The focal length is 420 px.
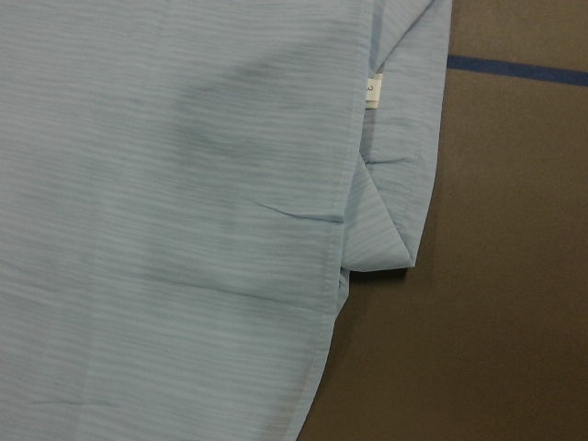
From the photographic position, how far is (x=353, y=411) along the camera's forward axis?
9.70 inches

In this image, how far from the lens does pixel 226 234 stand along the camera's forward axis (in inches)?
10.71

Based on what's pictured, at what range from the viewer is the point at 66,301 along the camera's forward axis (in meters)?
0.27

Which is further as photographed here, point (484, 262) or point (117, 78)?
point (117, 78)

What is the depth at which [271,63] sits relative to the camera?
289mm

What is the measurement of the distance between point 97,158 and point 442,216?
0.23m

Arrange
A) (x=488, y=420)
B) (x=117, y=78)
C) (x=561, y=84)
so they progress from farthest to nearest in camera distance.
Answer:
(x=117, y=78) > (x=561, y=84) > (x=488, y=420)

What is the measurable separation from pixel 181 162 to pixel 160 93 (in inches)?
2.12

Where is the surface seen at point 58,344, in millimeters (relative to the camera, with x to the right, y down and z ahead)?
(-149, 79, 267)

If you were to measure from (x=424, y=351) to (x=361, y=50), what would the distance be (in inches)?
7.70

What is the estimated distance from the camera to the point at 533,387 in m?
0.24

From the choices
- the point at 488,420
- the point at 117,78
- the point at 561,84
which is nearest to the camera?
the point at 488,420

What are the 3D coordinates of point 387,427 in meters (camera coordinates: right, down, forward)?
(0.053, 0.119, 0.243)

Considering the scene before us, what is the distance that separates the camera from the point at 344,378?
25.0cm

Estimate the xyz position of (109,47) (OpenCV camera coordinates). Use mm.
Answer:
(-134, -124, 306)

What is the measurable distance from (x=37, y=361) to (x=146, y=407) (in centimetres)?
7.8

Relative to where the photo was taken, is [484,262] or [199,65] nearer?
[484,262]

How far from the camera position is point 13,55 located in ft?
1.03

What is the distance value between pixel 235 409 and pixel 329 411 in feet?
0.18

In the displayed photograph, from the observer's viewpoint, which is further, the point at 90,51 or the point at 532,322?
the point at 90,51

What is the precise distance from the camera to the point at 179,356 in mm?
258

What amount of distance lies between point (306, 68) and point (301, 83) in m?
0.01

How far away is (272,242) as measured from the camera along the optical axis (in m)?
0.27
